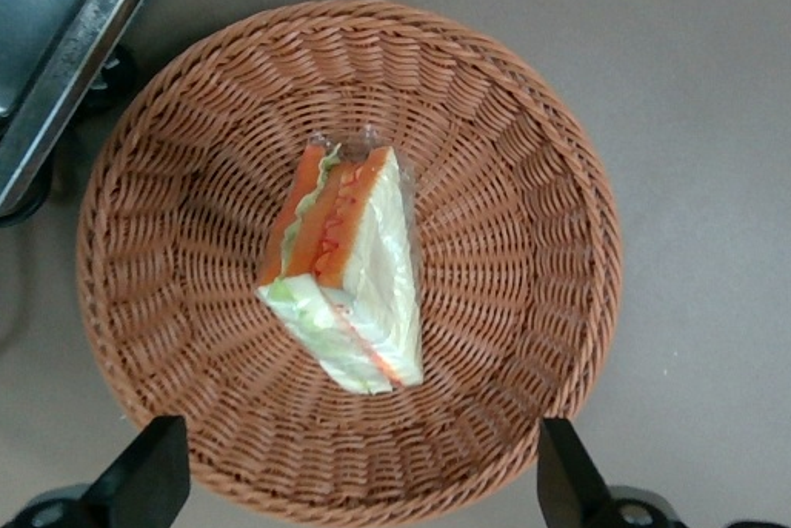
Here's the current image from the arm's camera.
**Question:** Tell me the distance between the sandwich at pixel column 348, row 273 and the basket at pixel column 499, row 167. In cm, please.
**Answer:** 14.6 cm

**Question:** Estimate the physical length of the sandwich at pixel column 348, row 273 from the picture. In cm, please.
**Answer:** 14.1 cm

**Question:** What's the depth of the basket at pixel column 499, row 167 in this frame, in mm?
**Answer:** 350 mm

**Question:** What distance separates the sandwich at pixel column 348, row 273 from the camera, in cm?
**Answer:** 23.9 cm

